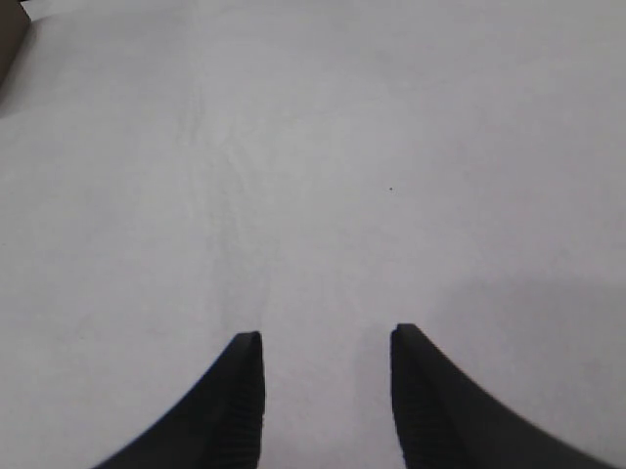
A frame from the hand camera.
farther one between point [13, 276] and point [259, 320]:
point [13, 276]
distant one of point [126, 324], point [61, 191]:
point [61, 191]
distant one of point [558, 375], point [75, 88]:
point [75, 88]
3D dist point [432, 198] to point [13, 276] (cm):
23.4
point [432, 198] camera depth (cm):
24.9
